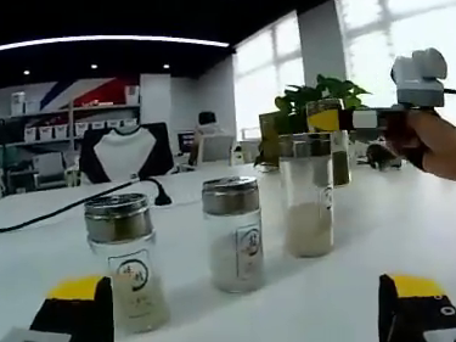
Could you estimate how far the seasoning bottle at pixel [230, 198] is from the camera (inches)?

about 7.2 inches

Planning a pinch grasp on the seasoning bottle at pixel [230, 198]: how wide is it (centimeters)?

about 4.1 centimeters

